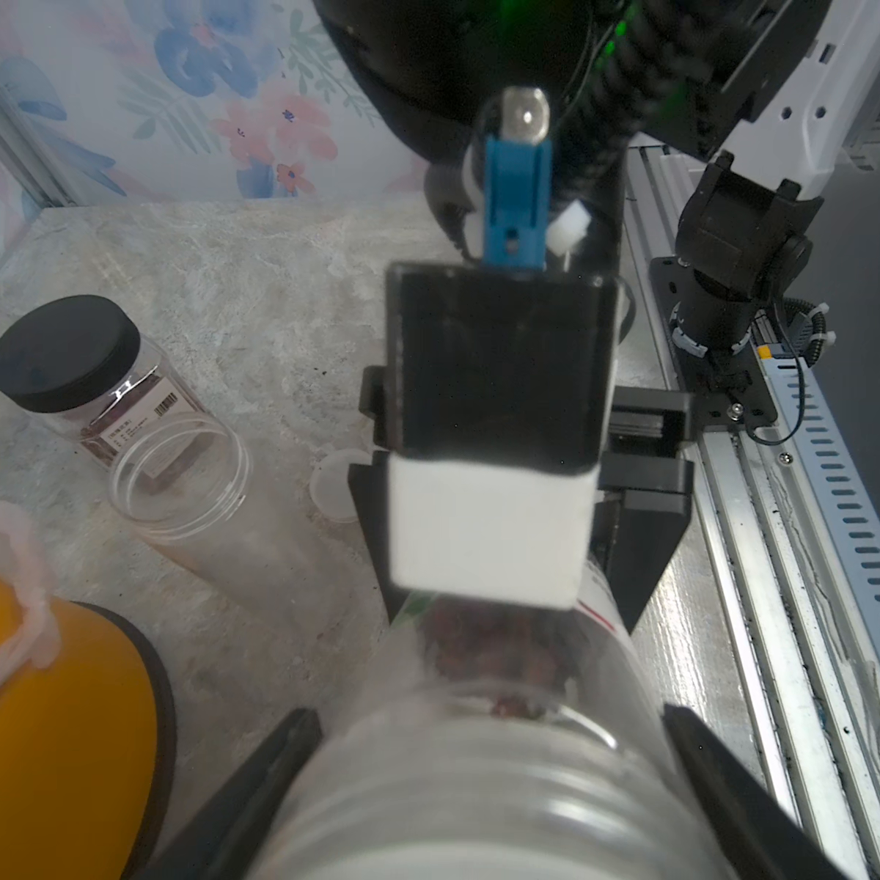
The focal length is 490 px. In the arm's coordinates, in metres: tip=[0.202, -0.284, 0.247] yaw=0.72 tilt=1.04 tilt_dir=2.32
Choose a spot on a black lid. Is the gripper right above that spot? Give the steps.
Black lid: at (64, 356)
Going straight down, the gripper lands at: (516, 766)
Gap right in the image ≈ -0.282 m
Gap up in the image ≈ 0.212 m
Image right, in the arm's axes = (cos(yaw), sin(yaw)) = (cos(0.72), sin(0.72)) = (0.752, 0.659)
Image up, in the arm's axes = (-sin(yaw), cos(yaw)) = (-0.659, 0.752)
Move = gap right × image right + gap up × image up = -0.282 × (0.752, 0.659) + 0.212 × (-0.659, 0.752) = (-0.352, -0.026) m
New position = tip + move = (0.202, -0.284) + (-0.352, -0.026) = (-0.150, -0.310) m
Length of the move = √((-0.352)² + (-0.026)²) = 0.353 m
Lined up (within 0.02 m)? 0.353 ≥ 0.02, so no
